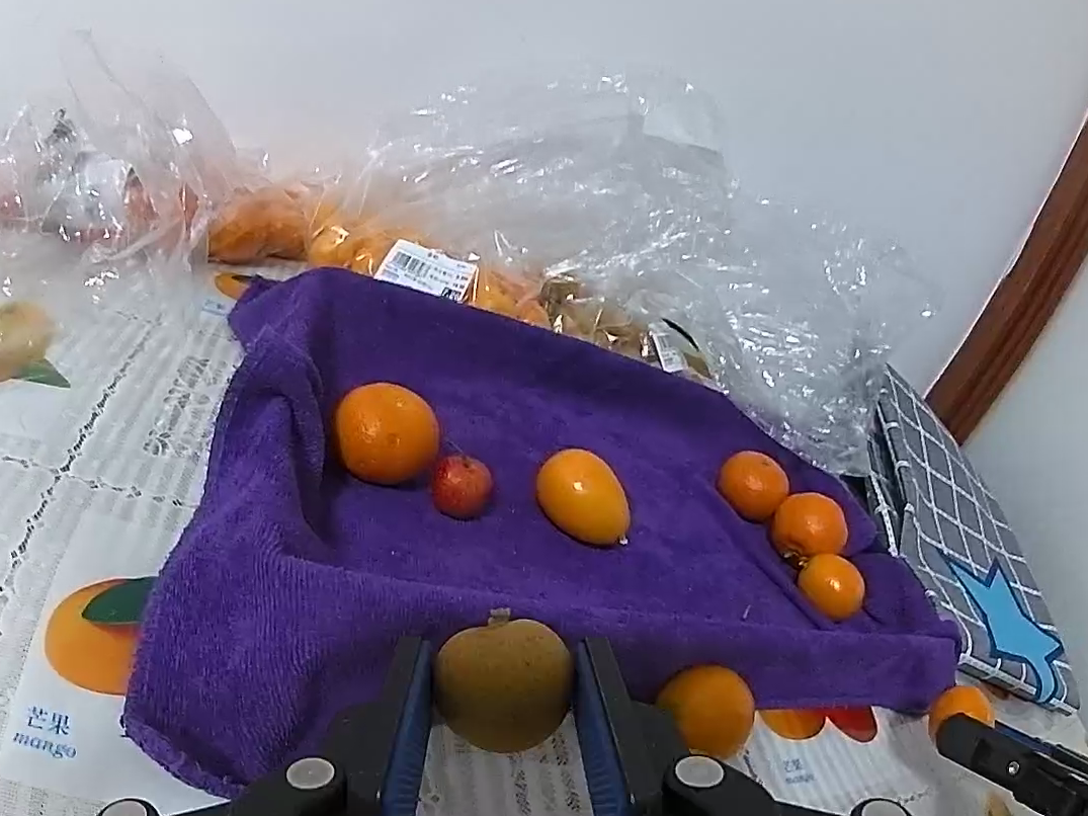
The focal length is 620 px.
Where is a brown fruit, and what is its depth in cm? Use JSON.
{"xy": [502, 685], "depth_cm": 11.1}
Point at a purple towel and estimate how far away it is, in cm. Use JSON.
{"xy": [512, 422], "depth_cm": 31.1}
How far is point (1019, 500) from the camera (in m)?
0.542
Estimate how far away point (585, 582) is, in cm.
23.8
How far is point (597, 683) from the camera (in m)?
0.105
